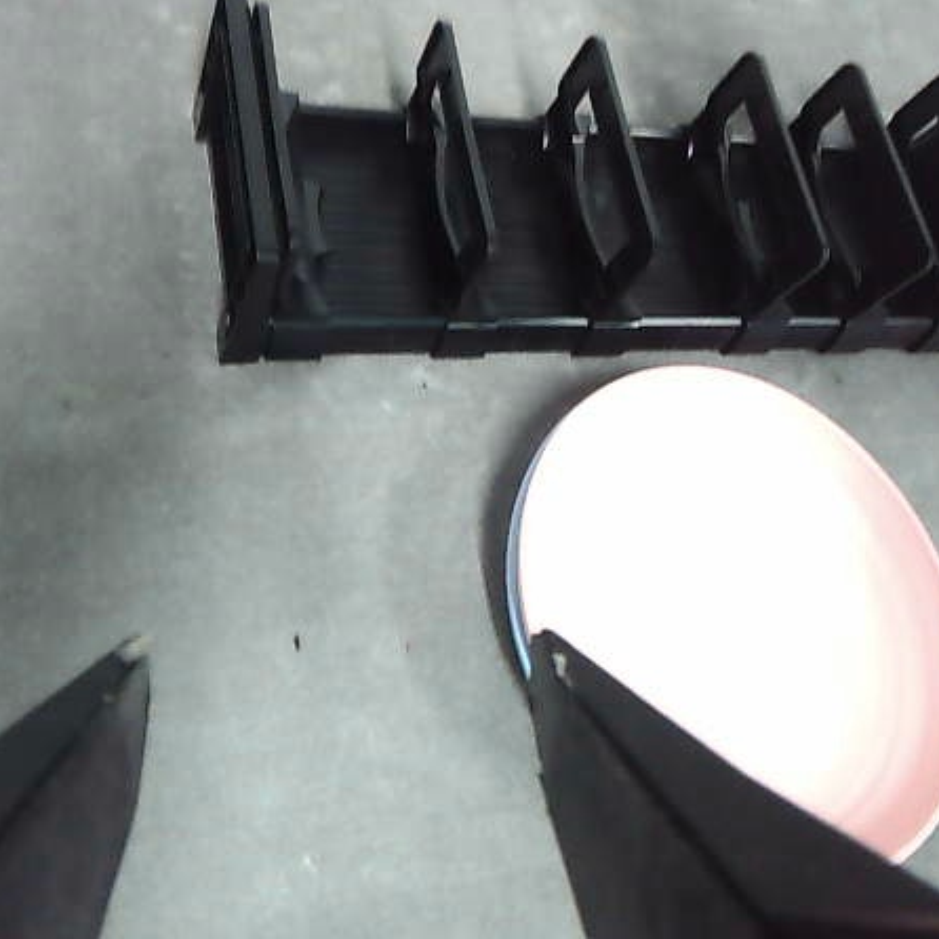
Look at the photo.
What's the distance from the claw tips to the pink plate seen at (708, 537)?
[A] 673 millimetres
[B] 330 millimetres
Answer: [B] 330 millimetres
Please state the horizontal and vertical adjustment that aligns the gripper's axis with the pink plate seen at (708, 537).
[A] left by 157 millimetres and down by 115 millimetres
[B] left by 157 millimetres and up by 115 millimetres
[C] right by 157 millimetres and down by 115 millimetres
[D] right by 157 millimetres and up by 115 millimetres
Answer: [C] right by 157 millimetres and down by 115 millimetres
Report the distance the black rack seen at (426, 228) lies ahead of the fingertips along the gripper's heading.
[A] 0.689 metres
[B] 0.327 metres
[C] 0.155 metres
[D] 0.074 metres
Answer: [B] 0.327 metres
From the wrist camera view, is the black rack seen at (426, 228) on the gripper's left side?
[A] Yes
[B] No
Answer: [B] No
